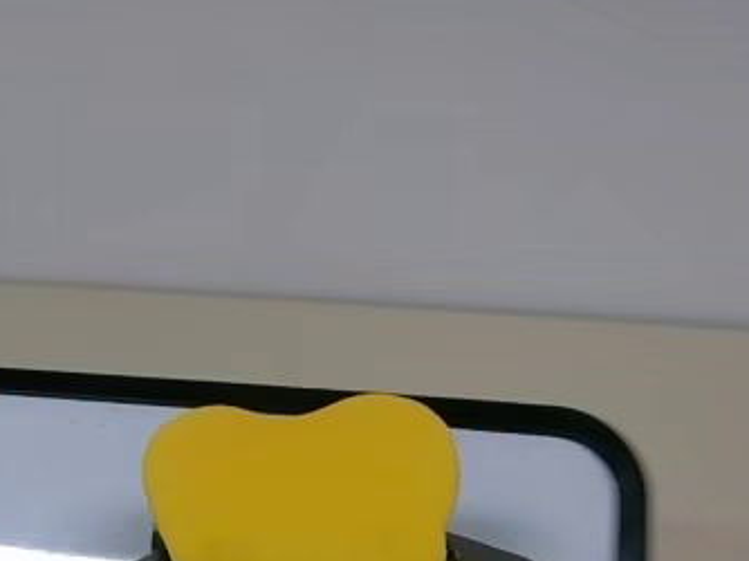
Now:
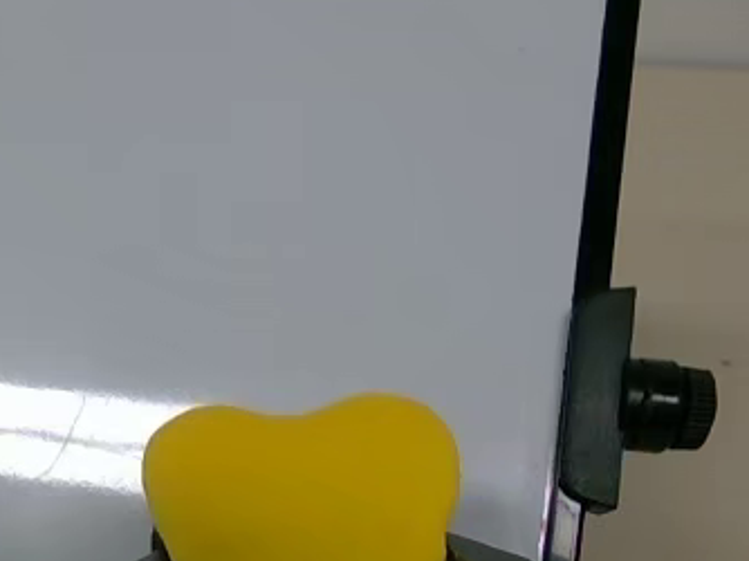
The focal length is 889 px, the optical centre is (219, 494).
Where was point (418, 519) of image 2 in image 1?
moved
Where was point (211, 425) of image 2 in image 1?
moved
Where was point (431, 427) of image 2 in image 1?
moved
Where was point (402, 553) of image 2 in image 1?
moved
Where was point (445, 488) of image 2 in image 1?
moved
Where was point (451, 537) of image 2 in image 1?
on the gripper
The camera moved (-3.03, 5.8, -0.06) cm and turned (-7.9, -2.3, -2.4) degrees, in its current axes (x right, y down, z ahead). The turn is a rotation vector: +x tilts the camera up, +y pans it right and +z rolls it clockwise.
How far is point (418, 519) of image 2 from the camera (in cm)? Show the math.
Match in image 1: it moved, so can't triangulate
Depth ≈ 9.3 cm
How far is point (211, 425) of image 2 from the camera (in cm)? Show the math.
Match in image 1: it moved, so can't triangulate
Depth ≈ 9.8 cm
